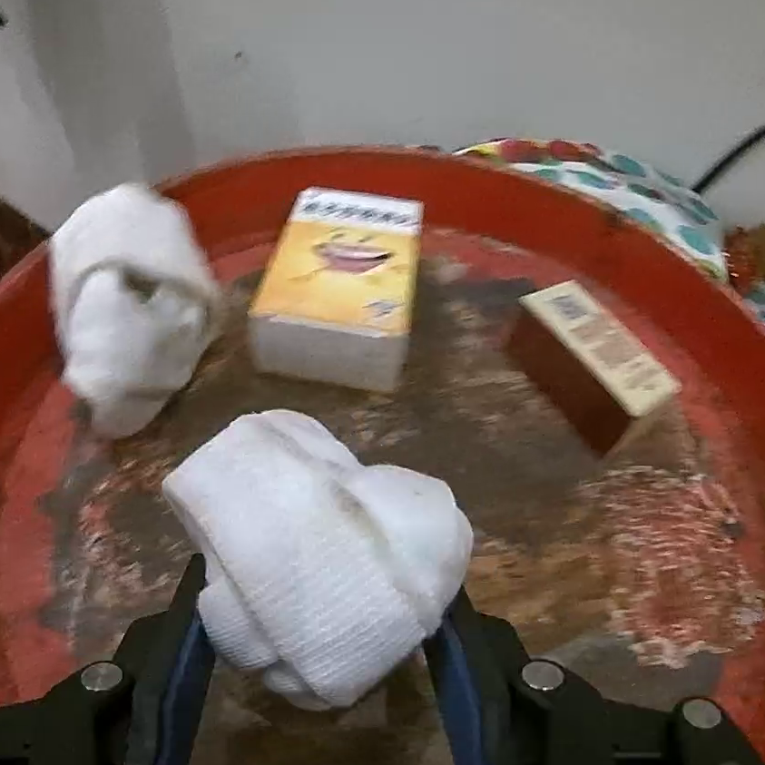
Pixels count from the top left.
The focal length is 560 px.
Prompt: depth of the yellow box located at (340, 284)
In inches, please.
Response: 7.5

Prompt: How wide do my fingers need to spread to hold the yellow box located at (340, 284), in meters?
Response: 0.054

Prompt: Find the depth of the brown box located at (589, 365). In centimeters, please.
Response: 17.6

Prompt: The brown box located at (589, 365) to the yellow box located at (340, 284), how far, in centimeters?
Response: 9.1

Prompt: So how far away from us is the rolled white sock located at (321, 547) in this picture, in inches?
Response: 3.8

